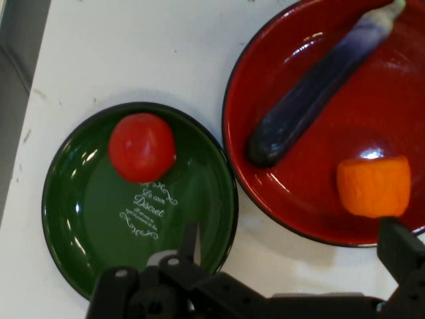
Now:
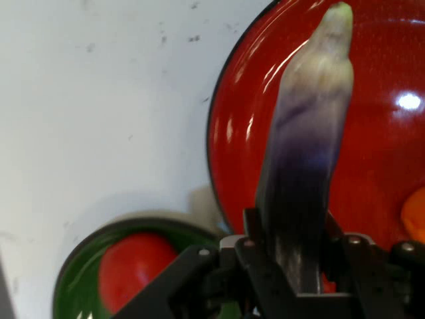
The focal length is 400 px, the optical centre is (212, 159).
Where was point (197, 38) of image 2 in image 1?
[254, 1]
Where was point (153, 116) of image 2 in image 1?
[198, 42]
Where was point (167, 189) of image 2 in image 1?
[185, 97]
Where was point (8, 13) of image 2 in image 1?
out of view
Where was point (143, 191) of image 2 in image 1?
[167, 93]
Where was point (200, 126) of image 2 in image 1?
[229, 60]
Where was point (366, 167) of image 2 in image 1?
[332, 124]
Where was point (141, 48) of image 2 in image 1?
out of view
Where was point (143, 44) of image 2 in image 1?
out of view
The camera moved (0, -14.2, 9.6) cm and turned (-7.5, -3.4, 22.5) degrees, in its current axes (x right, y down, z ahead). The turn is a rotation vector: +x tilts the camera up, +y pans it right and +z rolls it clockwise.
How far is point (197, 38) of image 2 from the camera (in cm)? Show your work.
Same point in image 1: (254, 1)
Lens distortion: small
Without the rotation = (254, 1) rotated by (7.5, 3.4, -22.5) degrees = (202, -72)
Parallax in y = -72 - 38 = -110 px
Pixels from centre = -72 - 159 = -231 px
Depth = (focal length * move down - pixels from centre * move ahead) / parallax = (400 * (-14.2) - (-231) * 9.6) / (-110) = (-5680 - (-2217.6)) / (-110) = -3462.4 / (-110) = 31.5 cm
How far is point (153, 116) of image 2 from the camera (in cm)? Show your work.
Same point in image 1: (198, 42)
Lens distortion: small
Without the rotation = (198, 42) rotated by (7.5, 3.4, -22.5) degrees = (165, -5)
Parallax in y = -5 - 116 = -121 px
Pixels from centre = -5 - 159 = -164 px
Depth = (focal length * move down - pixels from centre * move ahead) / parallax = (400 * (-14.2) - (-164) * 9.6) / (-121) = (-5680 - (-1574.4)) / (-121) = -4105.6 / (-121) = 33.9 cm
